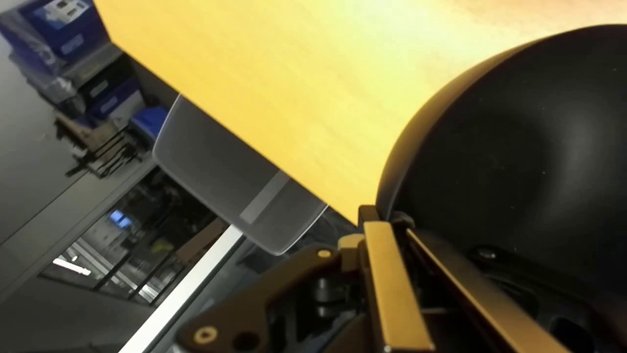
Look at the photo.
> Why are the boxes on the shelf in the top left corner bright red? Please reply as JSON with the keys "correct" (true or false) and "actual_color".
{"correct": false, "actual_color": "blue"}
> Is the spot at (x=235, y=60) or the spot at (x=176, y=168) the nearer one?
the spot at (x=235, y=60)
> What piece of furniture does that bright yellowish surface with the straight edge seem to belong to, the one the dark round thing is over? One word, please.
Table
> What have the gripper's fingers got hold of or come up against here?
The rim of a black bowl
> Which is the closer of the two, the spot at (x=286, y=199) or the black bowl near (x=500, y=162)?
the black bowl near (x=500, y=162)
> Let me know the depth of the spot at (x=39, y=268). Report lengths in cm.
368.6 cm
